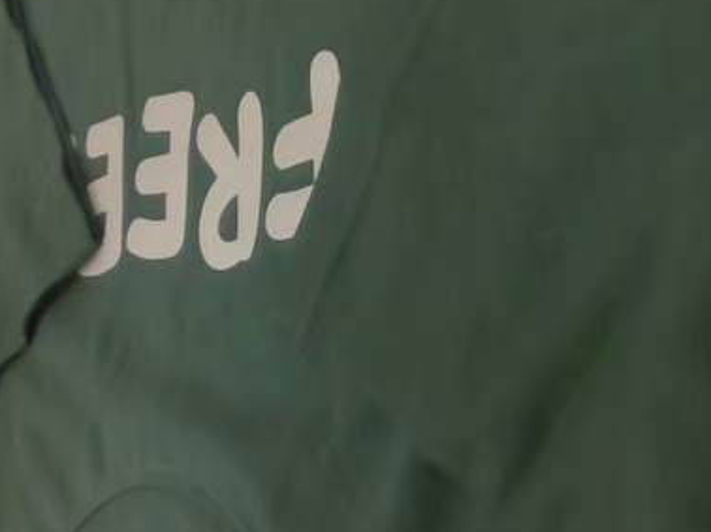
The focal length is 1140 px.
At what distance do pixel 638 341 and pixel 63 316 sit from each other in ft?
0.85

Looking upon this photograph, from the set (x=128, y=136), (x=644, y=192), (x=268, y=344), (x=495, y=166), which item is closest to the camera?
(x=644, y=192)

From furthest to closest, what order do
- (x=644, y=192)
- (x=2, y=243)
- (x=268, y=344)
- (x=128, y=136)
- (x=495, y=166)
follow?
(x=2, y=243) > (x=128, y=136) > (x=268, y=344) > (x=495, y=166) > (x=644, y=192)

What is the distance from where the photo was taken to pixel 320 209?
0.30 m

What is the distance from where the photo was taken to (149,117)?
1.239 feet

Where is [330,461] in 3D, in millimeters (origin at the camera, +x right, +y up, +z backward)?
(-6, -49, -283)

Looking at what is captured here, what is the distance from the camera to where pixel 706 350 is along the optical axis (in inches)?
7.84

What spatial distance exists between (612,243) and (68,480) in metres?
0.24

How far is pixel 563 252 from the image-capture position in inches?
9.04

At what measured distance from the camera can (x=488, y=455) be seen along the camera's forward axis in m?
0.24

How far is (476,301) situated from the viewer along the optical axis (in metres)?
0.25

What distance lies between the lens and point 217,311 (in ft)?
1.10

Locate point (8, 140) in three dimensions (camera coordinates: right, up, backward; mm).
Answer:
(-135, 49, -454)

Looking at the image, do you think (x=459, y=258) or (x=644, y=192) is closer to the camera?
(x=644, y=192)

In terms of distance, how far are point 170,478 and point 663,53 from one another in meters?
0.20

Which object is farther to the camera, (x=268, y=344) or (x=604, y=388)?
(x=268, y=344)

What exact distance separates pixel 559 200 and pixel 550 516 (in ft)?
0.21

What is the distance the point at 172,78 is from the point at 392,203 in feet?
0.40

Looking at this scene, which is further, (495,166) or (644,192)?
(495,166)

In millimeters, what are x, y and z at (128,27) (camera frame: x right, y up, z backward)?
(-77, 81, -395)

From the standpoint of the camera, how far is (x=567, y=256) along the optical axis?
229 mm

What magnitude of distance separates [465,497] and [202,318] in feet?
0.40

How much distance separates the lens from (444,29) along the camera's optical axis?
0.877 feet
